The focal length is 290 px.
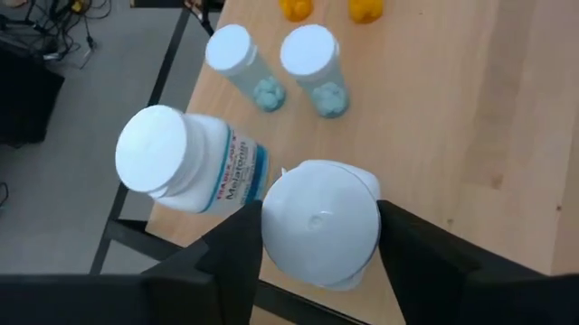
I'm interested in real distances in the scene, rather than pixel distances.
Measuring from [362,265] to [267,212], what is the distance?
1.37 inches

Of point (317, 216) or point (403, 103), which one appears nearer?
point (317, 216)

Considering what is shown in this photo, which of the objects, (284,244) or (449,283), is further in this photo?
(284,244)

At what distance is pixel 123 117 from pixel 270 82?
68.42 inches

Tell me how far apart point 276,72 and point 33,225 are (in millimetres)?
2170

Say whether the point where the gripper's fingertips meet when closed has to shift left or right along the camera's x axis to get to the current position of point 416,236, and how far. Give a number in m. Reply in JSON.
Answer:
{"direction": "right", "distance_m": 0.022}

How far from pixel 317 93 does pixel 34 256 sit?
7.133 ft

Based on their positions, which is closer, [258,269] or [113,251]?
[258,269]

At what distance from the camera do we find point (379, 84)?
18.0 centimetres

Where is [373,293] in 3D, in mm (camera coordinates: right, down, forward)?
(44, 69, 156)

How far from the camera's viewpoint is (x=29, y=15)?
2035 mm

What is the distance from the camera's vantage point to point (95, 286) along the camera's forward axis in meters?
0.04

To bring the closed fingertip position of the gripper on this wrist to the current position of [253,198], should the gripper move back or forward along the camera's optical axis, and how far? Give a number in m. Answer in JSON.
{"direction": "forward", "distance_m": 0.071}

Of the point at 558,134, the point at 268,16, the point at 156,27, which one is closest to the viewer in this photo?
the point at 268,16

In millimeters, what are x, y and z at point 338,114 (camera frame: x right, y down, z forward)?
(29, -32, 181)

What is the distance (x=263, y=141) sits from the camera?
198 millimetres

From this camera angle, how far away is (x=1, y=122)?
1.73 meters

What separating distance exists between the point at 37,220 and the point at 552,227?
226.8 cm

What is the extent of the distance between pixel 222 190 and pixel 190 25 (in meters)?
1.74

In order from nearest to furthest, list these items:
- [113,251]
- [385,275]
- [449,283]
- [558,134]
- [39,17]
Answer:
[449,283], [385,275], [558,134], [113,251], [39,17]

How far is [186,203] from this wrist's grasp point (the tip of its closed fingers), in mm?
65

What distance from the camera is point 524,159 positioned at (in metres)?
0.27

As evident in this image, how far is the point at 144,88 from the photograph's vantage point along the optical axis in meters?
1.63

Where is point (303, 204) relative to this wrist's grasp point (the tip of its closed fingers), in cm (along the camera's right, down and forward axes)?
(-0.6, -0.6, -1.3)

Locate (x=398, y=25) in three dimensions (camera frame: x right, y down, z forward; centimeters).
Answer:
(6.8, -8.9, 18.5)

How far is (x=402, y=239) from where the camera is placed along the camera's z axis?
0.271 feet

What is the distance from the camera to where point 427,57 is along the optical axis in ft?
0.57
